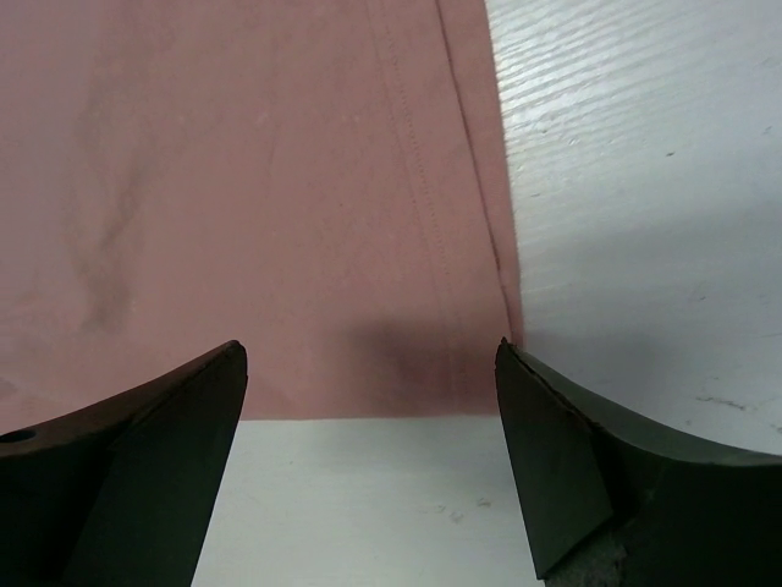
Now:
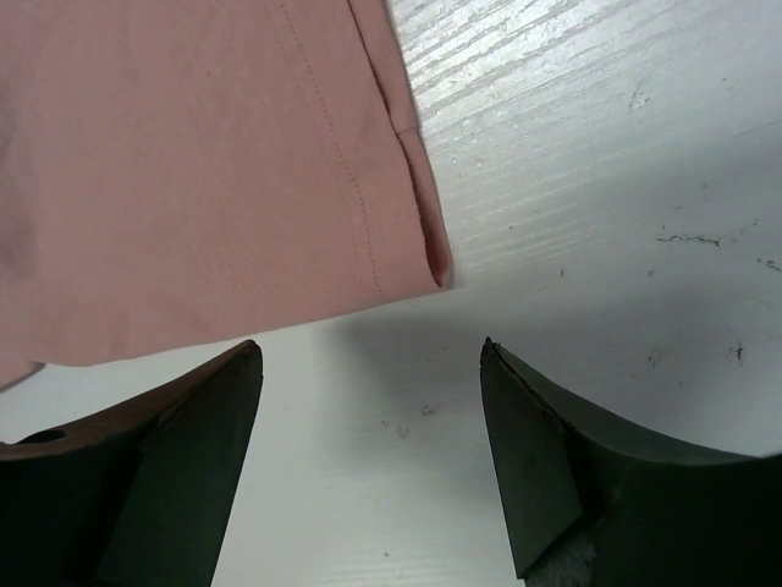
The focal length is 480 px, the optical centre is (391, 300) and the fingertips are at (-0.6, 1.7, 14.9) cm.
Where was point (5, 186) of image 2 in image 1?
[112, 255]
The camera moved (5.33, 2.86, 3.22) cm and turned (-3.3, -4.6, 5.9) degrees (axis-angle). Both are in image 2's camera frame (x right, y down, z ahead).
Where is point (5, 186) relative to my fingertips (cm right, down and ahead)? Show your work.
Match in image 1: (112, 255)
Lens distortion: small
With the camera's turn undone = (112, 255) rotated by (3.3, 4.6, -5.9) degrees = (156, 255)
Disparity in x = 156 - 5 = 151 px
Pixels from centre = 156 - 391 = -235 px
Depth = (focal length × move right - pixels from centre × move ahead) / disparity = (480 × 5.33 - (-235) × 3.22) / 151 = (2558.4 - (-756.7)) / 151 = 3315.1 / 151 = 22.0 cm
Right of the camera ≈ -17.9 cm
Down from the camera ≈ -5.3 cm
From the fingertips = (right, down, depth) - fingertips = (-17.9, -5.3, 22.0) - (-0.6, 1.7, 14.9) = (-17.3, -7.0, 7.1) cm
Between the fingers? no
